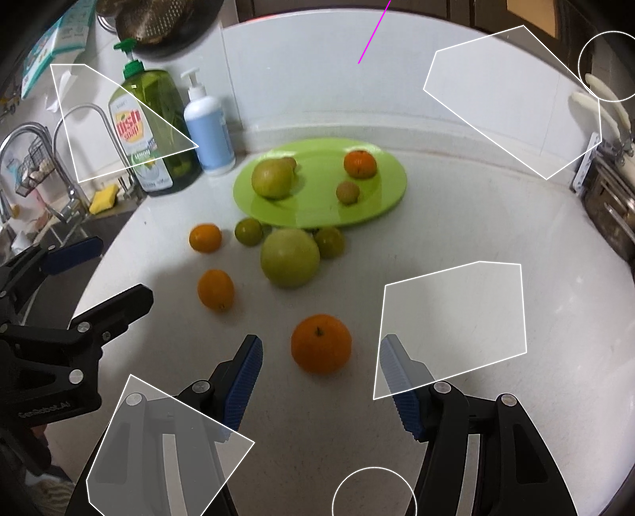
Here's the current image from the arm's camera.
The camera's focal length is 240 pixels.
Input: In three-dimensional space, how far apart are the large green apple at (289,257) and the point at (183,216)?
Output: Best guess: 21.2 cm.
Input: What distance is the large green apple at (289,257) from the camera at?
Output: Somewhere near 18.4 cm.
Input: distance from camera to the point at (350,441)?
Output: Estimated at 13.2 cm.
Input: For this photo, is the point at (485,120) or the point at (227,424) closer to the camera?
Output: The point at (227,424) is closest.
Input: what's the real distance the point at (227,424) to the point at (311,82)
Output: That's roughly 41.7 cm.
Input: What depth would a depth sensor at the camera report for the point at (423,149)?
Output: 35.3 cm or so.
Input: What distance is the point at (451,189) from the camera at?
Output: I'd say 28.8 cm.
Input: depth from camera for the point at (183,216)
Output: It's roughly 29.7 cm from the lens.
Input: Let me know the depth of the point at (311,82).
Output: The camera is 29.7 cm from the point at (311,82).
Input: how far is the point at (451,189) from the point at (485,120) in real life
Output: They're about 18.4 cm apart.
